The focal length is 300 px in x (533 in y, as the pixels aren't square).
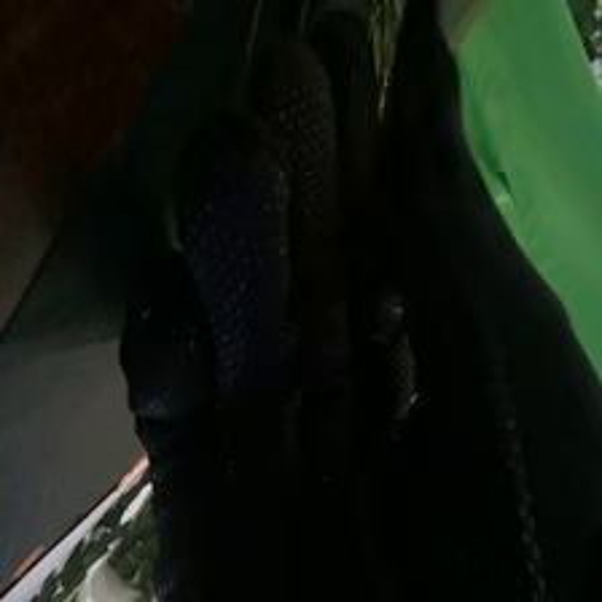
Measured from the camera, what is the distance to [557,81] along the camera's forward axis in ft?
3.493

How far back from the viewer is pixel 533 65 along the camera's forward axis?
3.513 feet

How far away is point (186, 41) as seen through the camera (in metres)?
0.066

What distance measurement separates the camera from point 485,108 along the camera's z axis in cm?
107.9

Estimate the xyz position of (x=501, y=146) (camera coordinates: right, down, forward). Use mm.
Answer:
(704, -307, 1075)

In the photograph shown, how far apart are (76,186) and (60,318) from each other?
0.033 m

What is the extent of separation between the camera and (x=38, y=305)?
0.074 m

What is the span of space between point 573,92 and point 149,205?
1.446 meters

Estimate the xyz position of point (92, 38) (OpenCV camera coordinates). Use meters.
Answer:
(-0.034, -0.023, 0.048)

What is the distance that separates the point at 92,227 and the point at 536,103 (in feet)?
4.528

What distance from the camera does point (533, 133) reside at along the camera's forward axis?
1.069 meters

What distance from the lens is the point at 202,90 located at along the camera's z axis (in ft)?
0.255

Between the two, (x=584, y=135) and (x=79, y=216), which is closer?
(x=79, y=216)

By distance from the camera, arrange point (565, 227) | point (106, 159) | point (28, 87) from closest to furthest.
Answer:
point (28, 87) < point (106, 159) < point (565, 227)

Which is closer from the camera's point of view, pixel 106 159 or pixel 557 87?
pixel 106 159

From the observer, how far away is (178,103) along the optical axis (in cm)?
7.4

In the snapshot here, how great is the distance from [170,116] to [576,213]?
1396 mm
